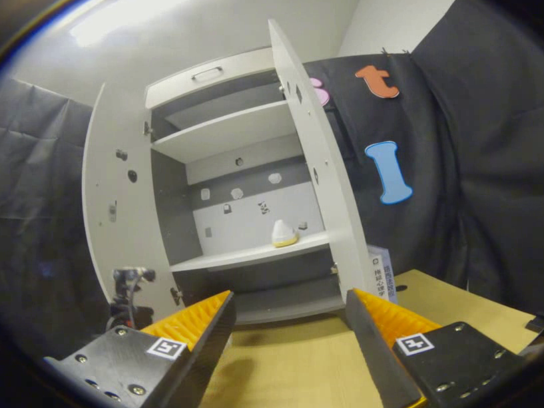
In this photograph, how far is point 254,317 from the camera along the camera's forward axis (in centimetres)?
54.0

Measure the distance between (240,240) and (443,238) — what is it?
0.950 m

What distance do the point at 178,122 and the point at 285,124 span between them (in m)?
0.453

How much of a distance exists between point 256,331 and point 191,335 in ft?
2.406

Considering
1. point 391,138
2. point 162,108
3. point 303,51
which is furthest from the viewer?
point 303,51

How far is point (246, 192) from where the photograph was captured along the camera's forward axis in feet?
2.805

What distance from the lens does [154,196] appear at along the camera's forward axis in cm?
59.5

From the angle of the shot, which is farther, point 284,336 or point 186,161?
point 186,161

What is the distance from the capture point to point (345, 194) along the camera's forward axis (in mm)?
277

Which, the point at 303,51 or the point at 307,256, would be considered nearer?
the point at 307,256

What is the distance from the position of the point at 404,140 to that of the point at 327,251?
2.229ft

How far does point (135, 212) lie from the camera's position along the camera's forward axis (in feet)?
1.603

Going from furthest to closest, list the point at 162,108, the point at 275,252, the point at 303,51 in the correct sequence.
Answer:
the point at 303,51 > the point at 162,108 > the point at 275,252

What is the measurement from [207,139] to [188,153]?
0.128 metres

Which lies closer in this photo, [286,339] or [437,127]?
[286,339]

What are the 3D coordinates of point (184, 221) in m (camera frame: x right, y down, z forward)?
(-0.340, 0.075, 0.770)

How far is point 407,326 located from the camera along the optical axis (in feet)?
0.253

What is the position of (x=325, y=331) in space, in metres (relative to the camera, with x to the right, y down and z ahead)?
(0.165, 0.468, 0.560)

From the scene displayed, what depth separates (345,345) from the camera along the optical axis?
452mm

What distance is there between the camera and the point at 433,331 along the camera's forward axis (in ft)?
0.195

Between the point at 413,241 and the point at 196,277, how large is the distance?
0.933 m

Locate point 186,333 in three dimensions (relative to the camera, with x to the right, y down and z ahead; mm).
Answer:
(-46, 75, 85)

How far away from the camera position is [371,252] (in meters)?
0.542
